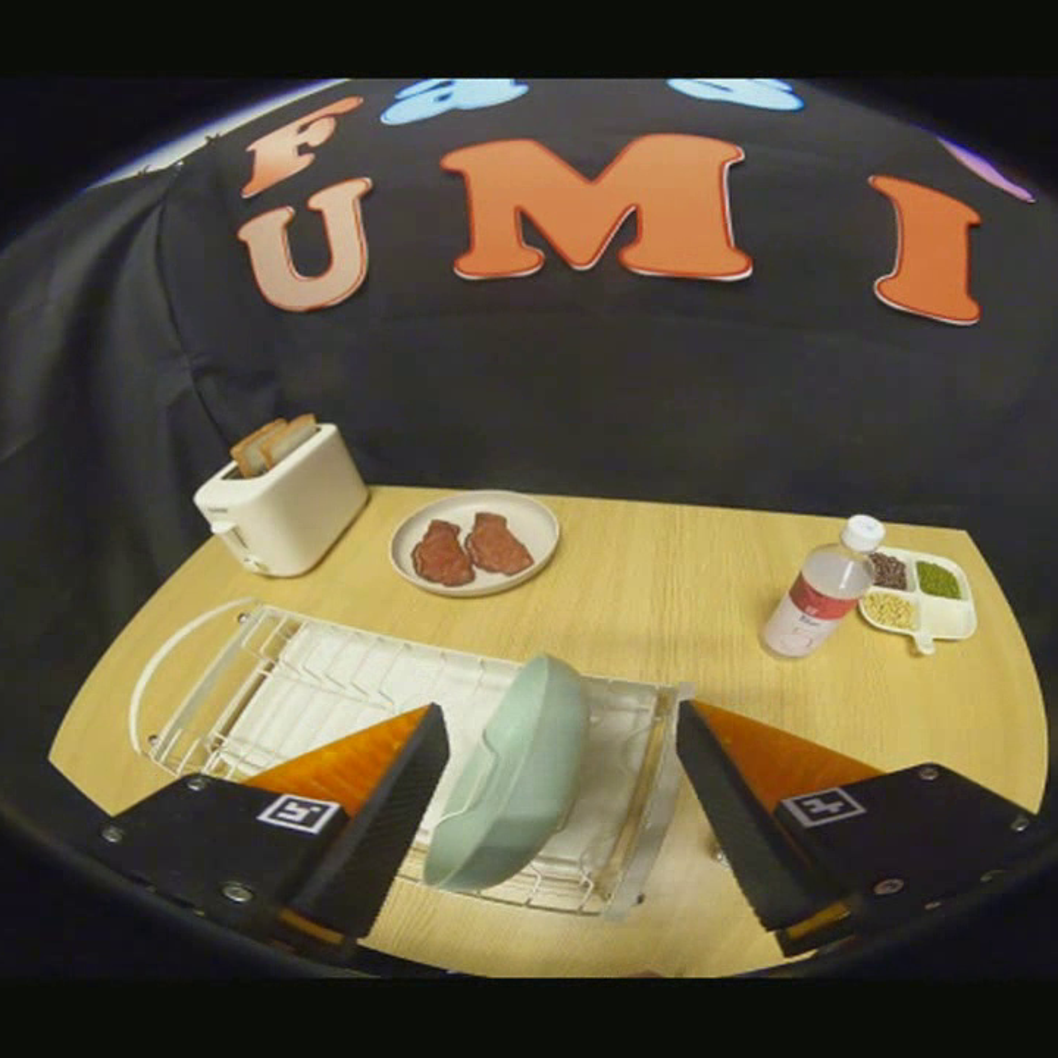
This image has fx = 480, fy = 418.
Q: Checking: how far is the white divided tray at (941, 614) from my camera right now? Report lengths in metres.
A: 0.384 m.
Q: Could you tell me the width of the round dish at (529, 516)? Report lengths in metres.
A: 0.197 m.
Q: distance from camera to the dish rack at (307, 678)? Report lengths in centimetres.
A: 41.3 cm.
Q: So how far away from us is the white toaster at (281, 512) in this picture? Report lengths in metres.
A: 0.478 m.
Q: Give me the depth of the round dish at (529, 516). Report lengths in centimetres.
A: 56.9 cm.
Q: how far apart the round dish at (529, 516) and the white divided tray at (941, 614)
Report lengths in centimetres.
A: 49.6 cm.
